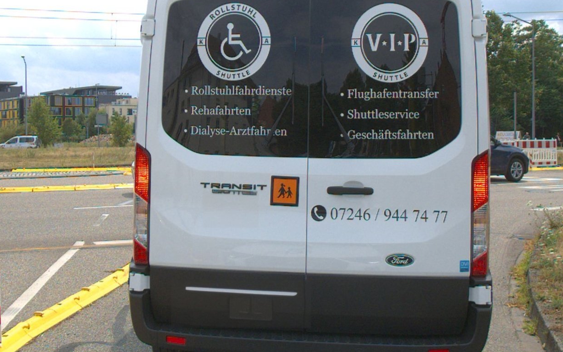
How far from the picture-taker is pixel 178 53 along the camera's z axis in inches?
156

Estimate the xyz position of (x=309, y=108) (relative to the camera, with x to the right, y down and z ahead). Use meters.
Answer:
(0.15, -0.34, 3.89)

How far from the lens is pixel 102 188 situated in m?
18.2

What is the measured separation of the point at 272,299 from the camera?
377 centimetres

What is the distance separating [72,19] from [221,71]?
115ft

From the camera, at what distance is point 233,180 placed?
389cm

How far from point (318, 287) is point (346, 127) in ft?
2.61

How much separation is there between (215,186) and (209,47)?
0.71m

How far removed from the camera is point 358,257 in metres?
3.83

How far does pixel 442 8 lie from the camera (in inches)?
154

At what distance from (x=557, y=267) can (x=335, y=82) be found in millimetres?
4091

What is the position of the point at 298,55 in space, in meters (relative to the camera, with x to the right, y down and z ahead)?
(0.09, -0.60, 3.87)

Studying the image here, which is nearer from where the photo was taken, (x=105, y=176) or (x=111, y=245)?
(x=111, y=245)

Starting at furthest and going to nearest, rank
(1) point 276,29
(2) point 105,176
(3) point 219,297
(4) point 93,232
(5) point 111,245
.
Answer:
(2) point 105,176
(4) point 93,232
(5) point 111,245
(1) point 276,29
(3) point 219,297

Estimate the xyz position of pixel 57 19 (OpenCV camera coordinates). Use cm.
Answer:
(-1128, -752, 3631)

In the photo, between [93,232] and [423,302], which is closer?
[423,302]

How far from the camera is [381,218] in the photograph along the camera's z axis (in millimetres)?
3852

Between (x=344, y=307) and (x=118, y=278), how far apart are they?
4.10 metres

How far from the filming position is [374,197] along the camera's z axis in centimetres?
386

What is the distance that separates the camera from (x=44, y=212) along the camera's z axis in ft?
43.9

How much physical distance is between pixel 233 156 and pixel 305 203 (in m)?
0.45

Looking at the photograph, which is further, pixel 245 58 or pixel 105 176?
pixel 105 176

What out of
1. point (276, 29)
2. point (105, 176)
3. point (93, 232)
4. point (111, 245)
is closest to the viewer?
point (276, 29)
